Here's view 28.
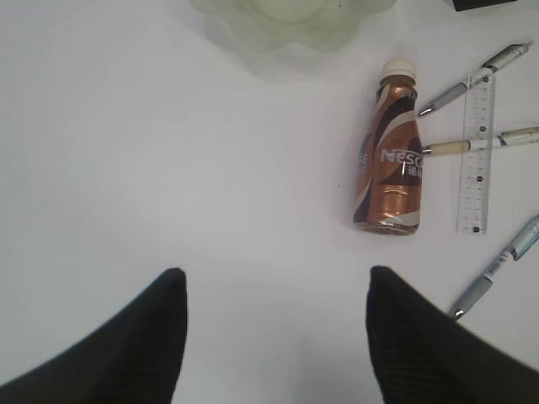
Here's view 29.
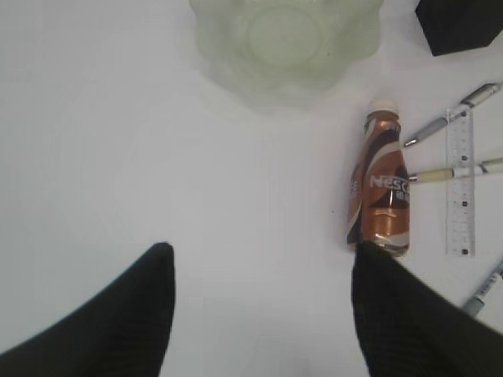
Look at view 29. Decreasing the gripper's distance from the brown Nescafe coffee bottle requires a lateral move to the right.
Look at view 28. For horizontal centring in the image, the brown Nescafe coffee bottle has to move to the left.
